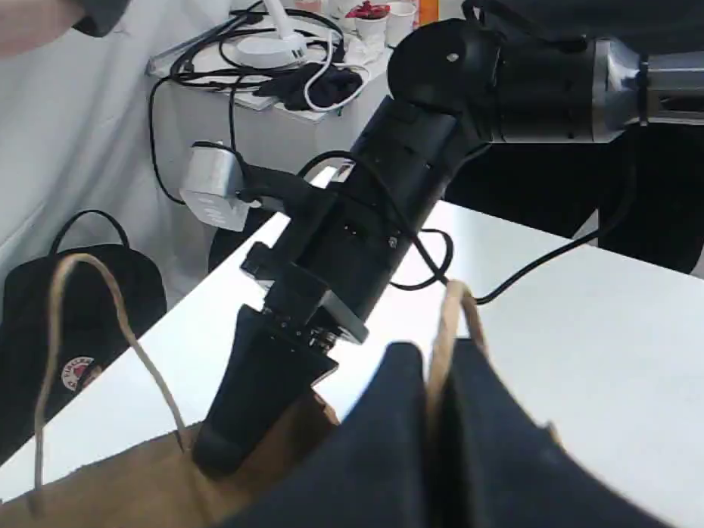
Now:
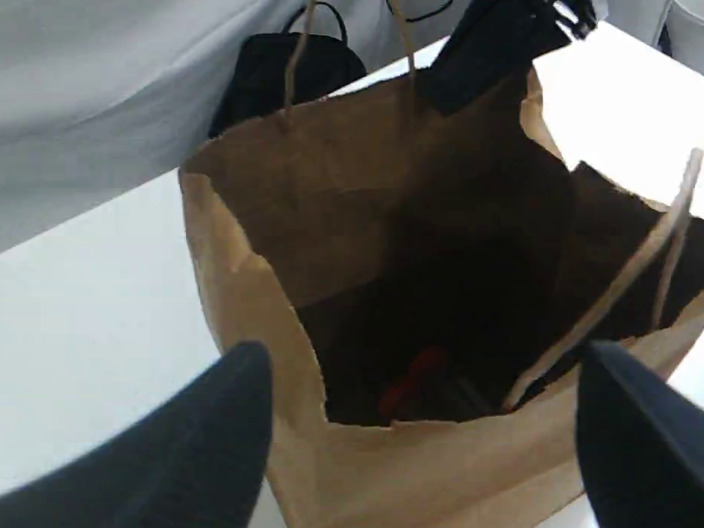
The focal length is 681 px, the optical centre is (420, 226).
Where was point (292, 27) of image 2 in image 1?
[60, 246]
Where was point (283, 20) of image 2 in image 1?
[48, 242]
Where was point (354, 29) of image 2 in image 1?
[133, 227]
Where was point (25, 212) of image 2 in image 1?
out of view
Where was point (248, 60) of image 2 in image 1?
[16, 297]
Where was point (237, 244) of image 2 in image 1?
out of view
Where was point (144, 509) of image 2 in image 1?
on the gripper
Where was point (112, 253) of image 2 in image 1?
out of view
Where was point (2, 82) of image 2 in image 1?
out of view
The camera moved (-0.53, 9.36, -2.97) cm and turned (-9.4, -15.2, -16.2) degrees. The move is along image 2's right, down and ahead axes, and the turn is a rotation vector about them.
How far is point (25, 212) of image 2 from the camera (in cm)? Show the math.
In image 1: out of view, so can't triangulate
Depth: about 132.7 cm
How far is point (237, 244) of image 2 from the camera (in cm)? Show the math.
In image 1: out of view, so can't triangulate
Depth: about 28.8 cm
